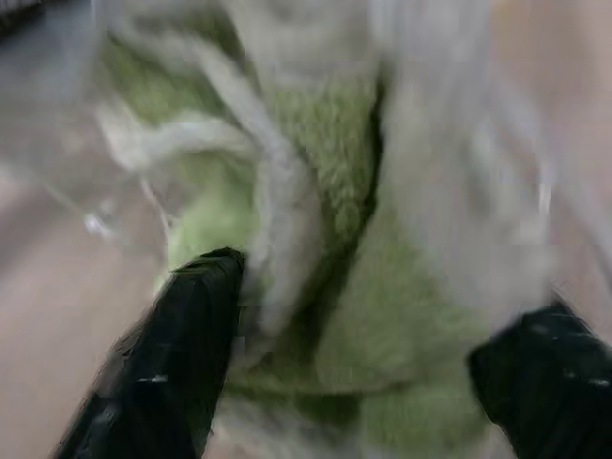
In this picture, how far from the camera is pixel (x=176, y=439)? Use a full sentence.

Pixel (x=176, y=439) has a depth from the camera of 6.1 centimeters.

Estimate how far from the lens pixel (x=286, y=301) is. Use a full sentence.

Pixel (x=286, y=301) appears at a camera distance of 7.8 centimeters.

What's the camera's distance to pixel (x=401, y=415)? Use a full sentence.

Pixel (x=401, y=415) has a depth from the camera of 7.4 centimeters.

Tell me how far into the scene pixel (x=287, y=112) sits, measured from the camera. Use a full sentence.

The depth of pixel (x=287, y=112) is 7.6 centimeters.

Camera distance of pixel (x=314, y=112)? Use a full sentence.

Judging by eye, pixel (x=314, y=112) is 7.4 centimeters from the camera.

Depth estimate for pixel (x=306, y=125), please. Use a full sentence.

Judging by eye, pixel (x=306, y=125) is 7.5 centimeters from the camera.

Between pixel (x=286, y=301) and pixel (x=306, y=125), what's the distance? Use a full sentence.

Measured in 3D, the distance from pixel (x=286, y=301) to pixel (x=306, y=125) is 3.6 centimeters.

